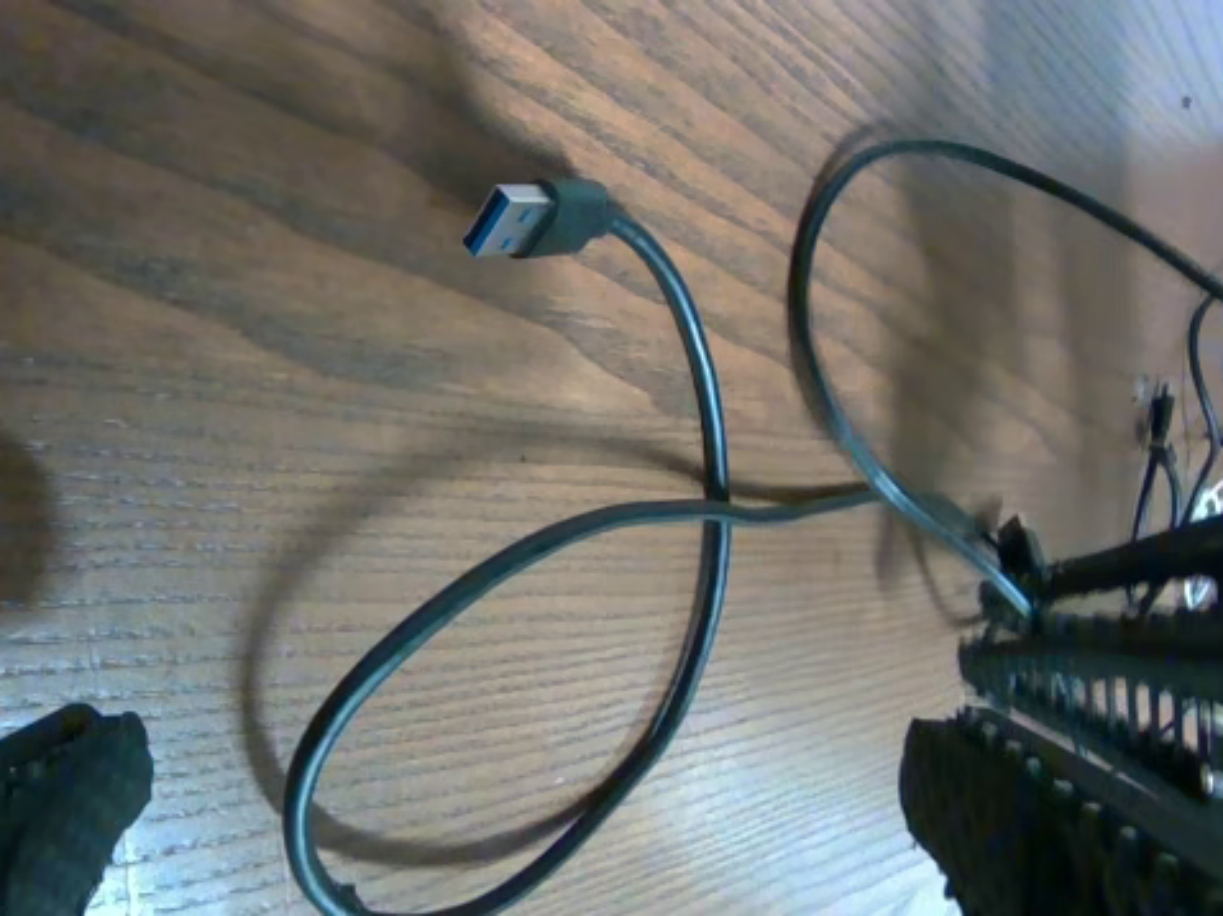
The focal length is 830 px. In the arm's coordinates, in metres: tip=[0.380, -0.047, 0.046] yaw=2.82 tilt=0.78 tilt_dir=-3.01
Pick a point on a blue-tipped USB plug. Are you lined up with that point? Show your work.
Blue-tipped USB plug: at (538, 218)
Spot straight below the gripper: (294, 627)
Gap right in the picture ≈ 0.042 m
Gap up in the picture ≈ 0.068 m
Picture right, in the arm's axes = (cos(yaw), sin(yaw)) = (cos(2.82), sin(2.82)) = (-0.949, 0.316)
Picture up, in the arm's axes = (-sin(yaw), cos(yaw)) = (-0.316, -0.949)
Move = gap right × picture right + gap up × picture up = 0.042 × (-0.949, 0.316) + 0.068 × (-0.316, -0.949) = (-0.061, -0.051) m
New position = tip + move = (0.380, -0.047) + (-0.061, -0.051) = (0.319, -0.098) m
Distance to move = √((-0.061)² + (-0.051)²) = 0.080 m
Lined up (within 0.02 m)? 0.080 ≥ 0.02, so no
